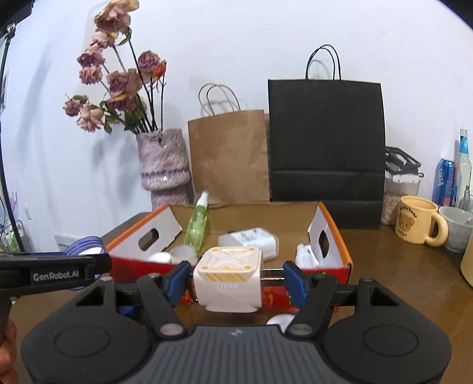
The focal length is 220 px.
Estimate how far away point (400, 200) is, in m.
0.375
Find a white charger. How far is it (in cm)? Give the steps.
Location: (227, 273)
Edges: (193, 278), (260, 279)
Span in the image = √((260 − 193)² + (279 − 278)²) = 67 px
True span ≈ 3.8 cm
Depth = focal length × true span ÷ span in the image = 220 × 3.8 ÷ 67 = 12.5 cm
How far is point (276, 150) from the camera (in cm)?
43.9
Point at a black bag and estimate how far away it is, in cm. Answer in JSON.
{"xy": [327, 125], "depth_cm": 39.8}
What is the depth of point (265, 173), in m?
0.501
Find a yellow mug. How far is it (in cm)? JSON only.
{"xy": [417, 215], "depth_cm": 32.7}
